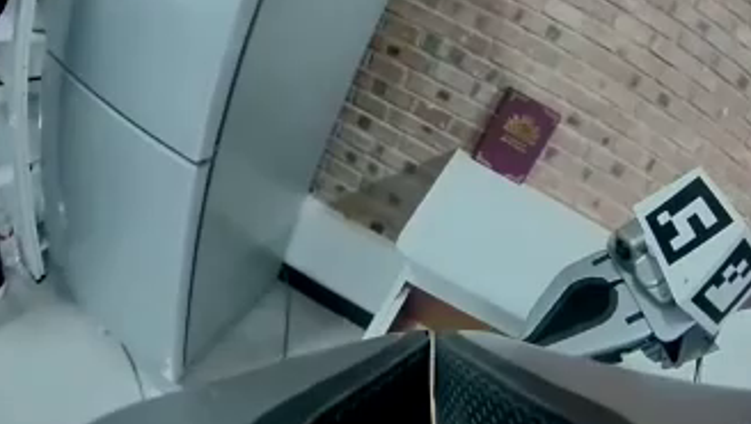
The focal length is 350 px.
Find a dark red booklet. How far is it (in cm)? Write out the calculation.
Location: (520, 127)
Edge pixels: (488, 121), (540, 149)
Apparent span = √((540 − 488)² + (149 − 121)²) = 59 px
Actual span ≈ 16.2 cm
Depth = focal length × actual span ÷ apparent span = 350 × 16.2 ÷ 59 = 96.1 cm
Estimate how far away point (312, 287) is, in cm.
118.2
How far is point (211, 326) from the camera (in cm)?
79.3
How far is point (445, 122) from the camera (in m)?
1.000
